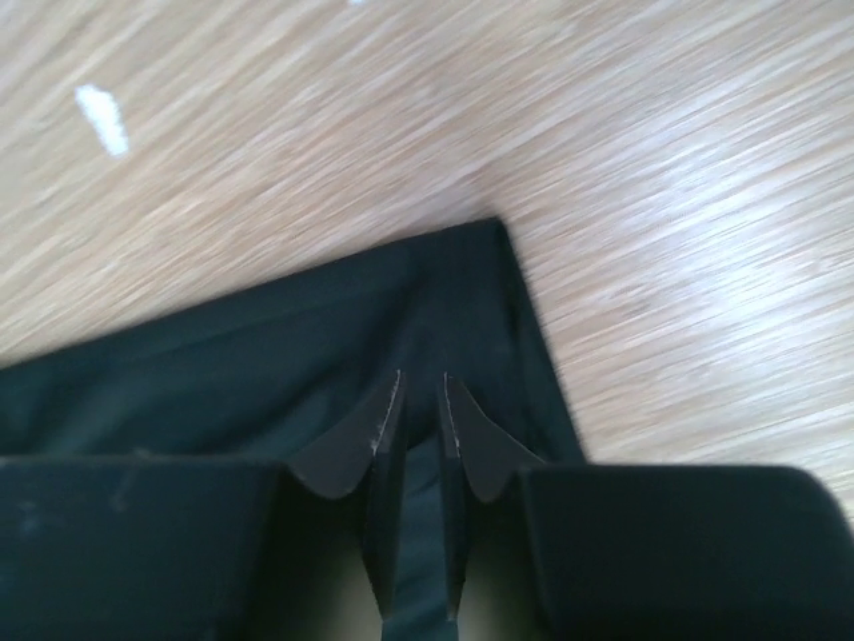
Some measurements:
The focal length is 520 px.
Operator: Please report the distance between the lens and the black cloth at 247,373.
Robot: Close to 23 centimeters.
Operator: The black cloth at 247,373 sideways from the fingers: how far?
Robot: Approximately 8 centimeters left.
